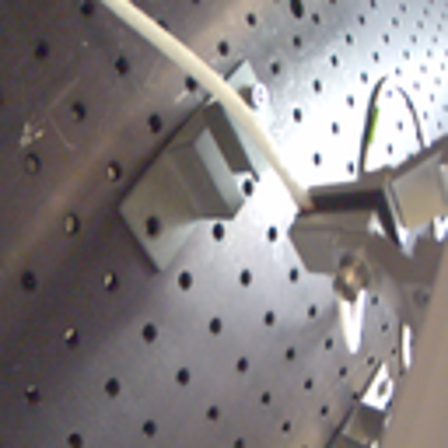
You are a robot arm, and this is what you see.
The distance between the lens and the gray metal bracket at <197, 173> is 147mm.
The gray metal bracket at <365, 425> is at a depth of 234mm.
